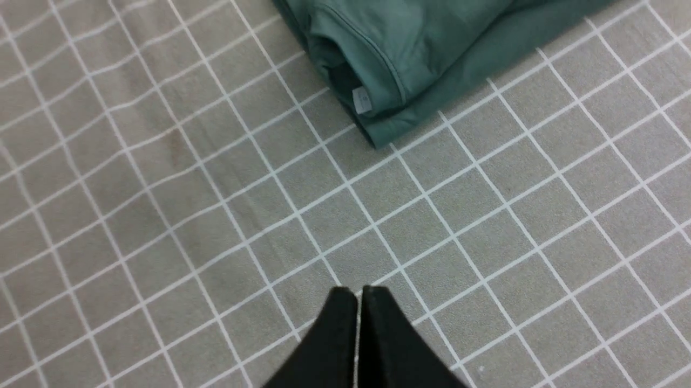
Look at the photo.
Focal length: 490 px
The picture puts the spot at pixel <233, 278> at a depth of 381 mm.
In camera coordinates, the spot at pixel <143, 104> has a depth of 417 mm.
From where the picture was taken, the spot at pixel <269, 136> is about 401 mm away.
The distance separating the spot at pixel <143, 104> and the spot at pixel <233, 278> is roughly 170 mm.
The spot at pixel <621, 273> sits 359 mm from the camera.
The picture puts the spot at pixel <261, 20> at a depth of 423 mm.
